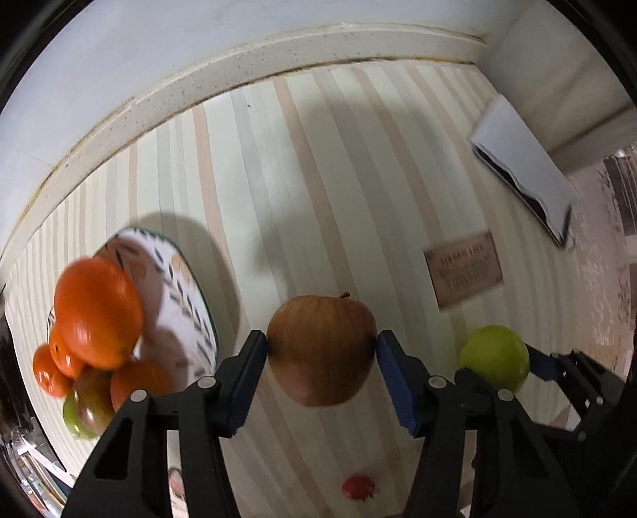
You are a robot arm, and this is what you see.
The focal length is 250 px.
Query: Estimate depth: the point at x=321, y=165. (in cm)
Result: 17.8 cm
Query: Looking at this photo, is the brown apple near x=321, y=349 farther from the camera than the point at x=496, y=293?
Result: nope
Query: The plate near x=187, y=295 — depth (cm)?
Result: 15.6 cm
